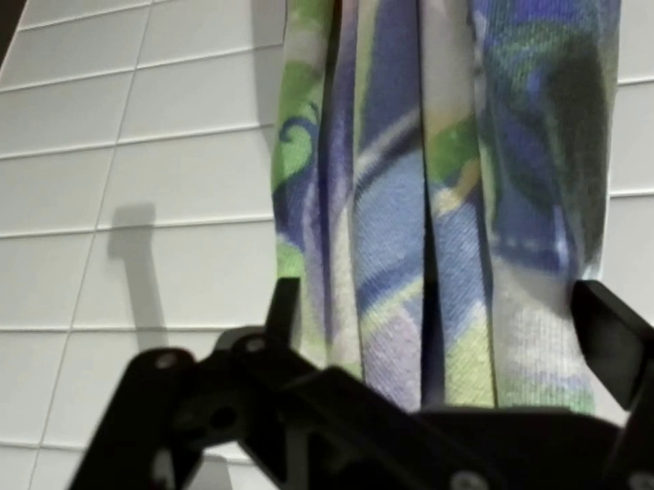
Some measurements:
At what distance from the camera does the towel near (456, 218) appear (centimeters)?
That's 18.5 centimeters.
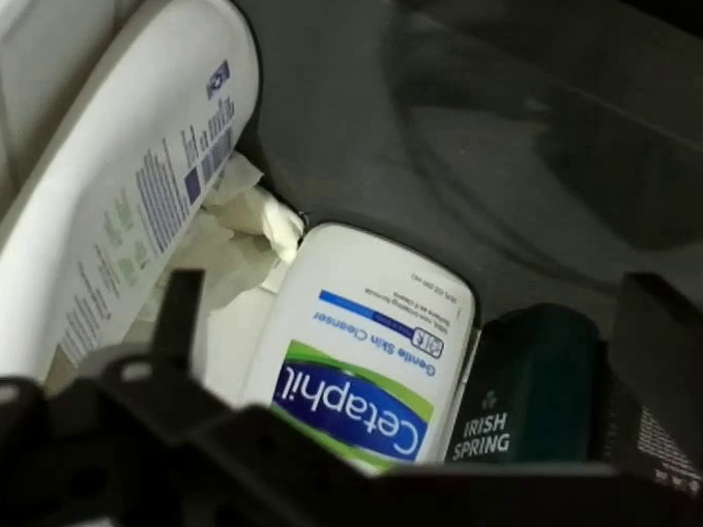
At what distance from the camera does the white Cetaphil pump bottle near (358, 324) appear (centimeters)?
That's 36.4 centimeters.
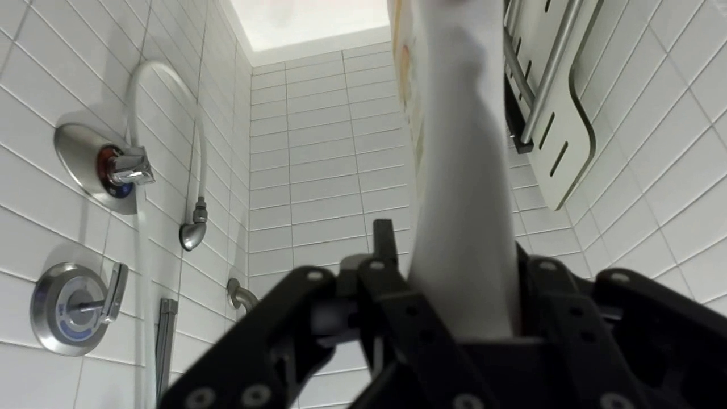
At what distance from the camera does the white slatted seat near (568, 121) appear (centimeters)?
That's 96.6 centimeters.
